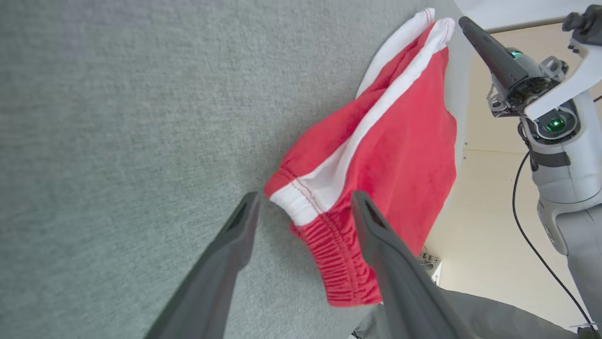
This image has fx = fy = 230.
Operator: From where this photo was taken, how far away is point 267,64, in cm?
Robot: 12.8 cm.
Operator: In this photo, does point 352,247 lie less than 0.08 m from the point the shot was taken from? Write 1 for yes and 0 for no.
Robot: 0
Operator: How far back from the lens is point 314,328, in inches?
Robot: Roughly 7.6 in from the viewpoint.
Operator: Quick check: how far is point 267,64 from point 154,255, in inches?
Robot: About 4.3 in, straight-line.
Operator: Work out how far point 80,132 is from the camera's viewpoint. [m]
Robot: The camera is 0.080 m from point 80,132.
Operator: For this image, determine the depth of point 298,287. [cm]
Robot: Roughly 16.8 cm.
